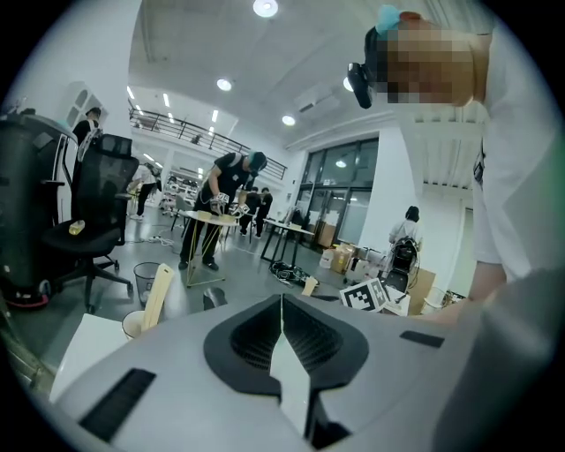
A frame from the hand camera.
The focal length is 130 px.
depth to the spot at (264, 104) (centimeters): 454.6
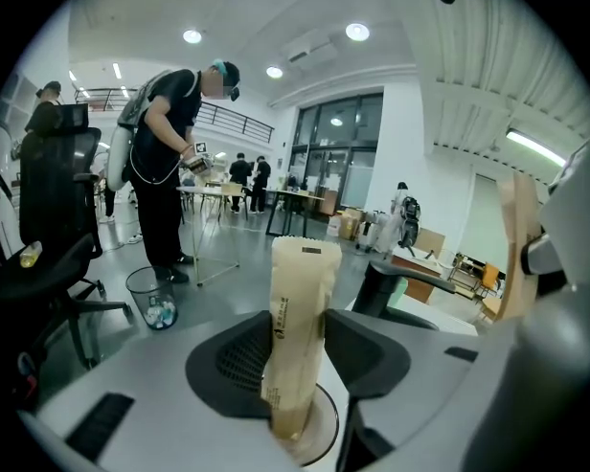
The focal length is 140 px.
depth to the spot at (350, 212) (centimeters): 341.8
